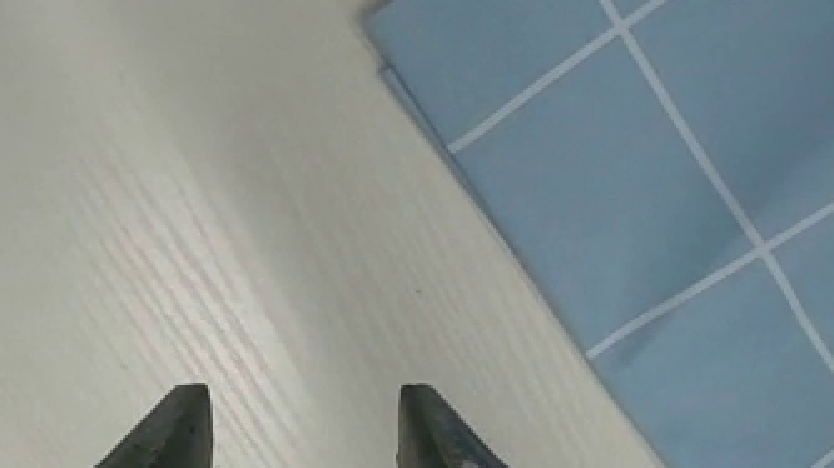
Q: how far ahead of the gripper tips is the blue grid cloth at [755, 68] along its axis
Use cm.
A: Roughly 15.6 cm.
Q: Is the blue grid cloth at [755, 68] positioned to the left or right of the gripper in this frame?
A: Right.
